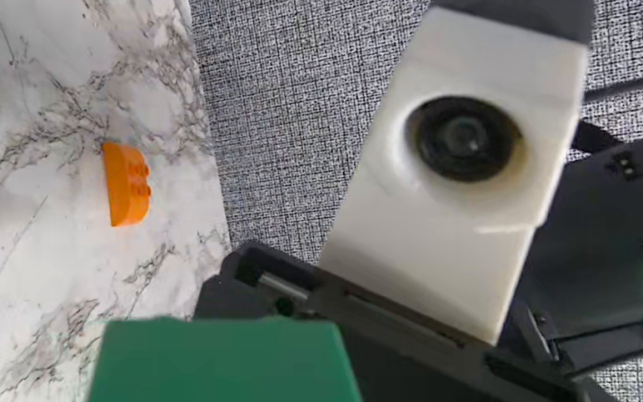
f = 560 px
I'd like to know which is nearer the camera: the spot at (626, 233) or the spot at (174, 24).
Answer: the spot at (626, 233)
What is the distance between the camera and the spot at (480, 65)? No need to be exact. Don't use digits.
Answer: twelve centimetres
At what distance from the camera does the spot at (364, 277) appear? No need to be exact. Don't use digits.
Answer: fourteen centimetres
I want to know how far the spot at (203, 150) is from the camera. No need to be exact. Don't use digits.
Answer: sixty-one centimetres
